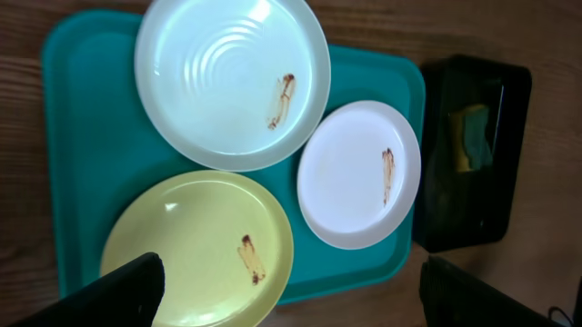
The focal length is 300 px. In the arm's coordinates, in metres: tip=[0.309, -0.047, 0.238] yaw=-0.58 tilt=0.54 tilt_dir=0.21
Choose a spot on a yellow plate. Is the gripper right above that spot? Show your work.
Yellow plate: at (195, 245)
Spot straight below the gripper: (206, 180)
Gap right in the image: about -0.011 m
Gap up in the image: about -0.069 m
Image right, in the arm's axes = (cos(yaw), sin(yaw)) = (cos(-0.58), sin(-0.58)) = (0.836, -0.548)
Image up, in the arm's axes = (-sin(yaw), cos(yaw)) = (0.548, 0.836)
Move = gap right * image right + gap up * image up = -0.011 * (0.836, -0.548) + (-0.069) * (0.548, 0.836) = (-0.047, -0.052) m
Goal = tip + move = (0.309, -0.047) + (-0.047, -0.052) = (0.262, -0.099) m
Length of the move = sqrt((-0.047)^2 + (-0.052)^2) = 0.070 m
Lined up (within 0.02 m)? 0.070 >= 0.02, so no
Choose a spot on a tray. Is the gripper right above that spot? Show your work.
Tray: at (77, 136)
Spot straight below the gripper: (206, 180)
Gap right in the image: about -0.108 m
Gap up in the image: about 0.043 m
Image right, in the arm's axes = (cos(yaw), sin(yaw)) = (cos(-0.58), sin(-0.58)) = (0.836, -0.548)
Image up, in the arm's axes = (-sin(yaw), cos(yaw)) = (0.548, 0.836)
Move = gap right * image right + gap up * image up = -0.108 * (0.836, -0.548) + 0.043 * (0.548, 0.836) = (-0.067, 0.095) m
Goal = tip + move = (0.309, -0.047) + (-0.067, 0.095) = (0.242, 0.048) m
Length of the move = sqrt((-0.067)^2 + 0.095^2) = 0.116 m
Lined up (within 0.02 m)? 0.116 >= 0.02, so no
